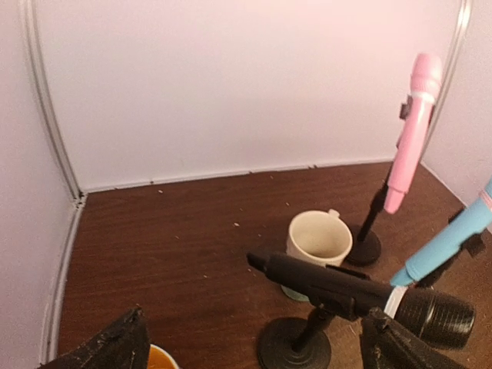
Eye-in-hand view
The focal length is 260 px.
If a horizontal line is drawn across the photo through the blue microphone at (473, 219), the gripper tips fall below it.
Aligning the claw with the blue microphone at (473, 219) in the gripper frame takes 24.6 centimetres to the right and 3.0 centimetres down.
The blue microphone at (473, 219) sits 21.6 centimetres from the camera.
